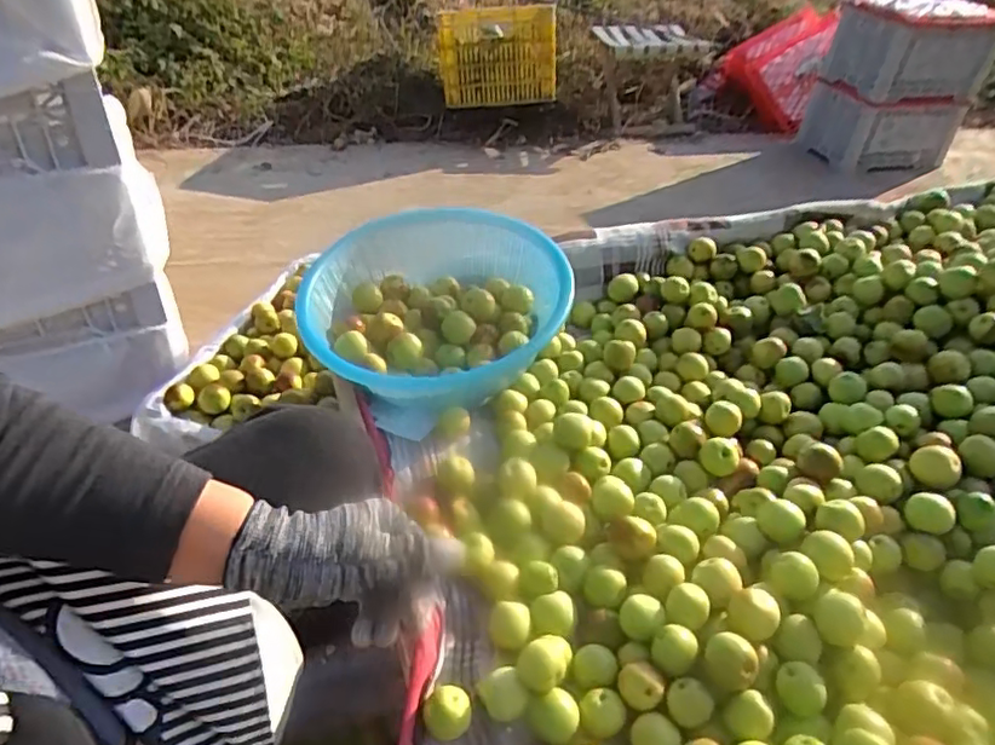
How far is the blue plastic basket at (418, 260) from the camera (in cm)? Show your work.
Endpoints: (375, 419), (558, 245)
Actual size ≈ 27.0 cm
Apparent size = √((558 − 375)² + (419 − 245)²) = 253 px
Focal length ≈ 680 px
Distance = focal length × actual size ÷ apparent size = 680 × 27.0 ÷ 253 = 72.6 cm
